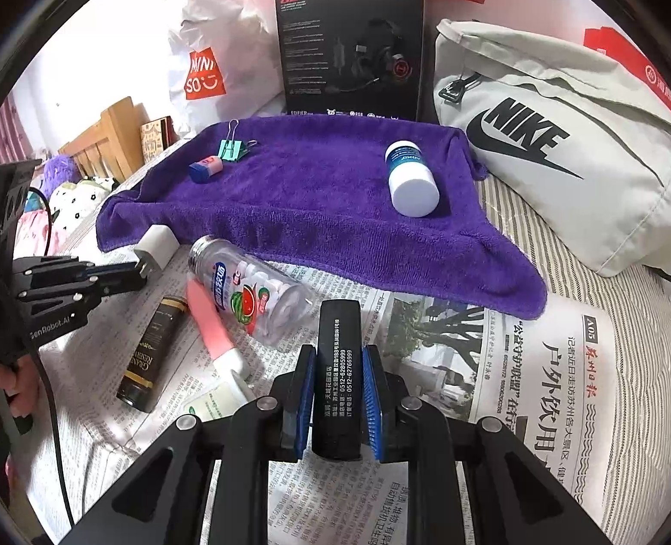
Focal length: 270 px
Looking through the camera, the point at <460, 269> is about fourteen centimetres away.
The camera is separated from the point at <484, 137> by twenty-three centimetres.
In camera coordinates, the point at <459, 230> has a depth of fourteen centimetres.
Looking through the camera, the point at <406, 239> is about fourteen centimetres away.
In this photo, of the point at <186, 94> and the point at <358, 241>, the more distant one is the point at <186, 94>.
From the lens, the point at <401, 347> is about thirteen centimetres away.
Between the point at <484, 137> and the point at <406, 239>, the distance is twenty centimetres.
